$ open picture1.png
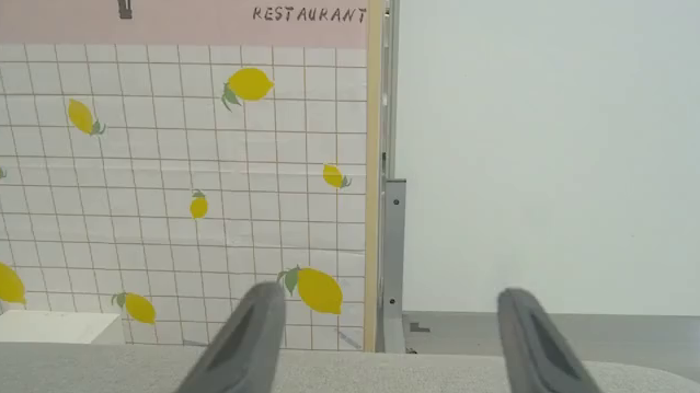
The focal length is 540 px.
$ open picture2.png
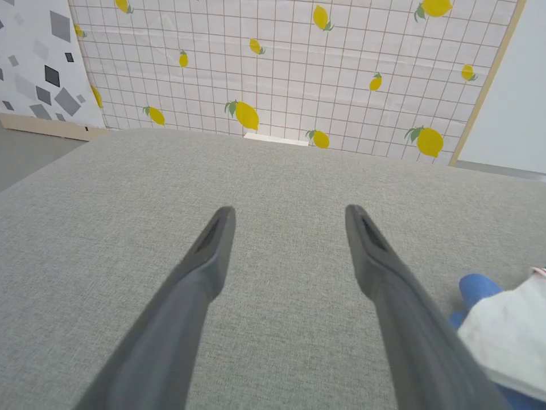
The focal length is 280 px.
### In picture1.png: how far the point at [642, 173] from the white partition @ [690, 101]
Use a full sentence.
A string stretched from the point at [642, 173] to the white partition @ [690, 101] would measure 5.9 inches.

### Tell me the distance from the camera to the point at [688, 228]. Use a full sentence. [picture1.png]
The point at [688, 228] sits 40.8 inches from the camera.

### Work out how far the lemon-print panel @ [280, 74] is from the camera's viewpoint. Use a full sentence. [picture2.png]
The distance between the lens and the lemon-print panel @ [280, 74] is 31.9 inches.

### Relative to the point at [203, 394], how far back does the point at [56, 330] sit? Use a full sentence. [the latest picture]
The point at [56, 330] sits deeper in the scene than the point at [203, 394], by 0.9 inches.

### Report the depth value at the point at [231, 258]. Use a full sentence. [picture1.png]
The distance between the lens and the point at [231, 258] is 37.4 inches.

